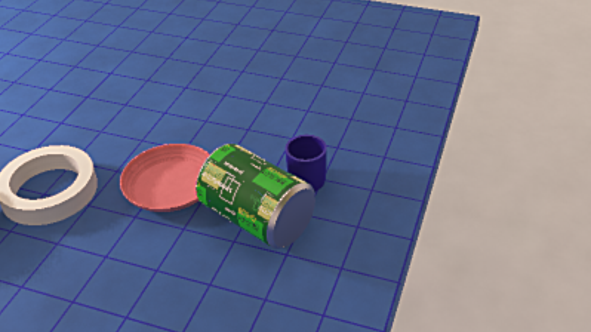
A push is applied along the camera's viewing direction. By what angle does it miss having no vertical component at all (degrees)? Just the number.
42
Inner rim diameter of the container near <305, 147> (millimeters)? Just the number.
41
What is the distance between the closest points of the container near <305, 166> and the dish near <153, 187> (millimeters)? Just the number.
80
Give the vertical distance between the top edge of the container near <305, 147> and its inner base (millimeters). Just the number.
46
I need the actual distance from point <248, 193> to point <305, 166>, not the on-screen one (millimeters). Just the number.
90
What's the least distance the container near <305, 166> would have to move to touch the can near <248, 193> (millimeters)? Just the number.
21
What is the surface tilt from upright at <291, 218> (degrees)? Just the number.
0
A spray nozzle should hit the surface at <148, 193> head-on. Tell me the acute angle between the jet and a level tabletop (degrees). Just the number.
90
